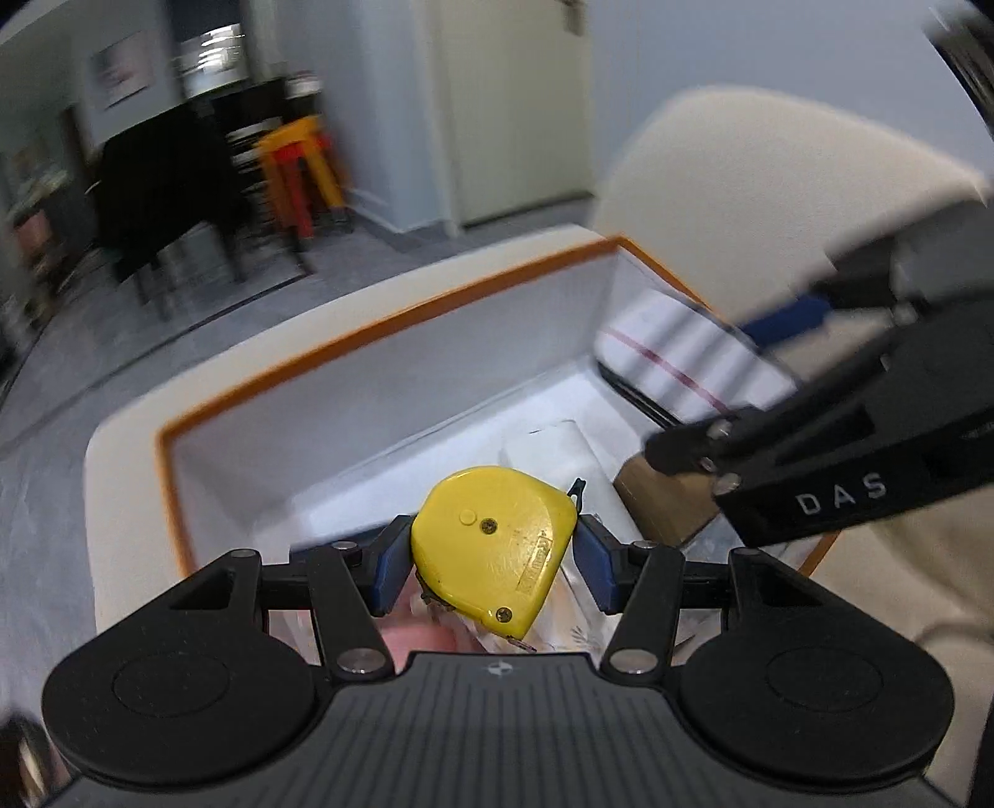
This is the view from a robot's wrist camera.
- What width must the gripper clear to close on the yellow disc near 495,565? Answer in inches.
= 1.6
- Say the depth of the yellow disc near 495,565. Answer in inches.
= 4.8
